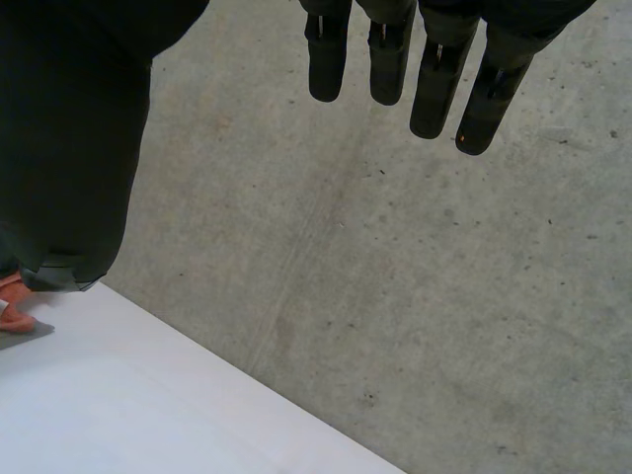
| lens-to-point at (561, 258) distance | 22.4 inches |
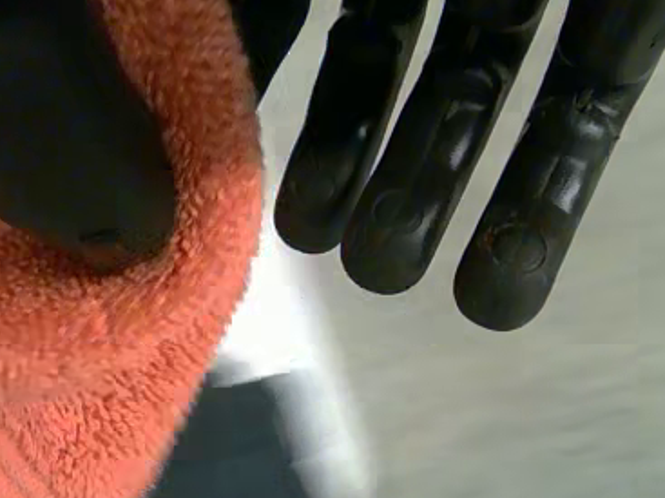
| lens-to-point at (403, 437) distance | 26.9 inches |
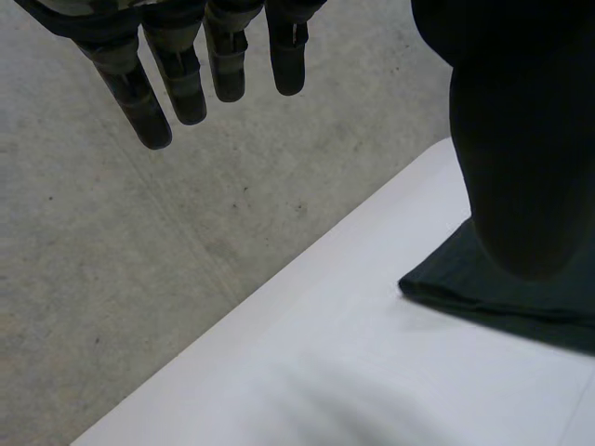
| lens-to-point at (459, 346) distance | 10.8 inches |
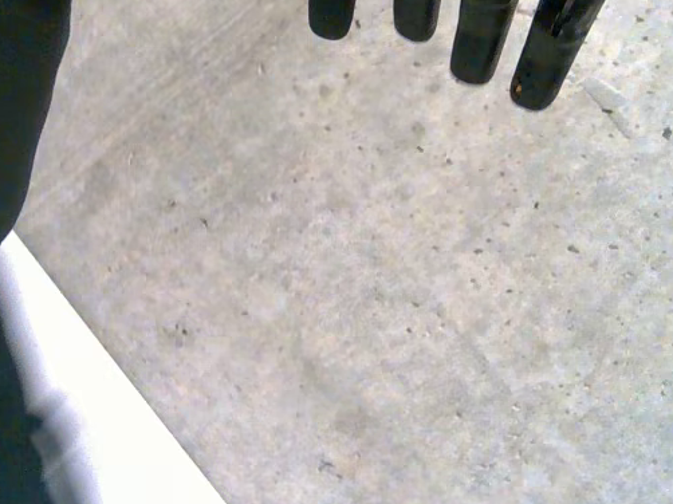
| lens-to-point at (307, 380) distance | 21.9 inches |
